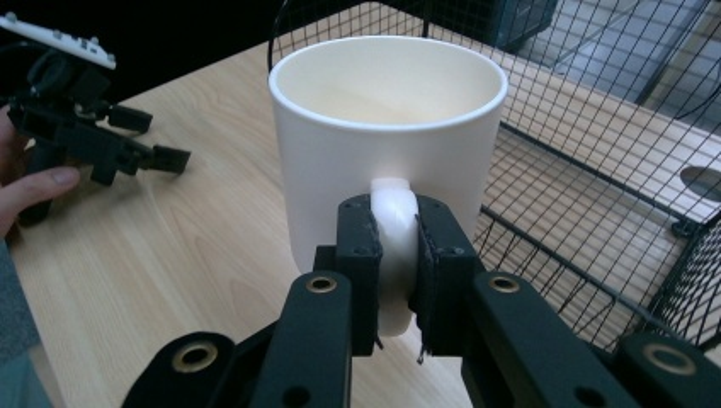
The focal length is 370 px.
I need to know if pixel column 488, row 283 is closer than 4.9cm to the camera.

no

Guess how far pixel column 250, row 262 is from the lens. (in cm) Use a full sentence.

Measured from the camera, pixel column 250, row 262 is 30cm away.

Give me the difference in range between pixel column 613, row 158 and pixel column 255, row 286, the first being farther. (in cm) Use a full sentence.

Relative to the camera, pixel column 613, row 158 is deeper than pixel column 255, row 286 by 8cm.

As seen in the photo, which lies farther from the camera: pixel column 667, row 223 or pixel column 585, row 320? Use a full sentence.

Of pixel column 667, row 223 and pixel column 585, row 320, the more distant from the viewpoint is pixel column 667, row 223.

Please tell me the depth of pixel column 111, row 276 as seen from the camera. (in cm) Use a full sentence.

The camera's distance to pixel column 111, row 276 comes out to 30cm.

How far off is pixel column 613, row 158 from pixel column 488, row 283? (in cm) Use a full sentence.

The actual distance between pixel column 488, row 283 and pixel column 613, row 158 is close to 38cm.

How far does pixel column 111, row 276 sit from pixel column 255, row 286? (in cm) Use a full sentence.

The vector from pixel column 255, row 286 to pixel column 111, row 276 has a length of 12cm.

